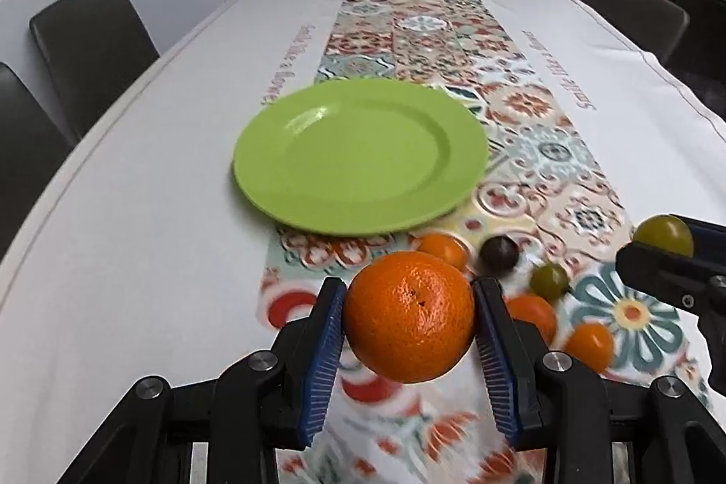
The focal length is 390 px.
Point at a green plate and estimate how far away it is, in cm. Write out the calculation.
Pixel: (365, 156)
Endpoints: (233, 157), (487, 157)
Apparent size = 487 - 233 = 254 px
Actual size ≈ 21.5 cm
Depth = focal length × actual size / apparent size = 390 × 21.5 / 254 = 33.0 cm
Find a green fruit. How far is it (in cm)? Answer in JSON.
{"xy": [663, 231], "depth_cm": 14.2}
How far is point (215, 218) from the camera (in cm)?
28.8
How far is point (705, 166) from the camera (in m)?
0.371
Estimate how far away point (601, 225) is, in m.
0.296
